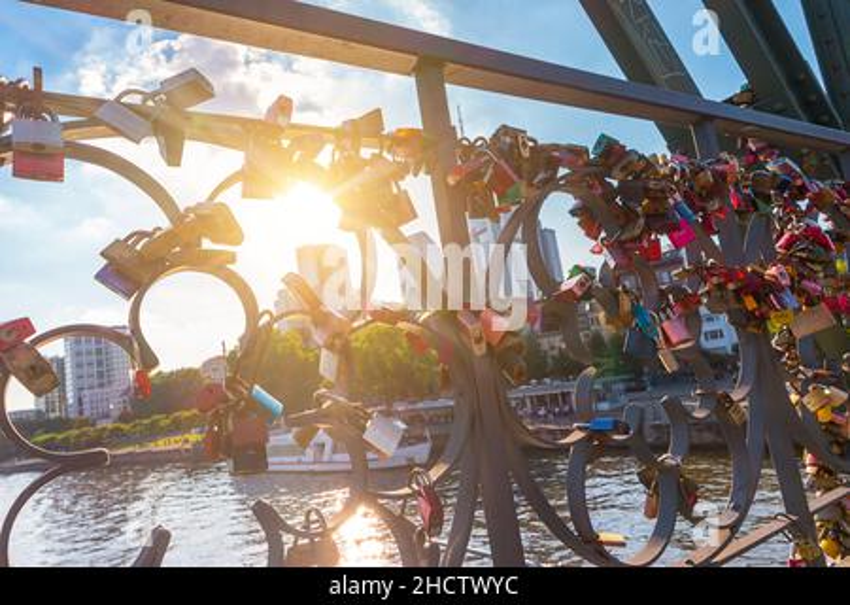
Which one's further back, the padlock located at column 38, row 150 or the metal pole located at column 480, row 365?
metal pole
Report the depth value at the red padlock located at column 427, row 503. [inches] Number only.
29.4
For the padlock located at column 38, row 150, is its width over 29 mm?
yes
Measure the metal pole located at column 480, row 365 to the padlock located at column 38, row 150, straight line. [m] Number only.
0.465
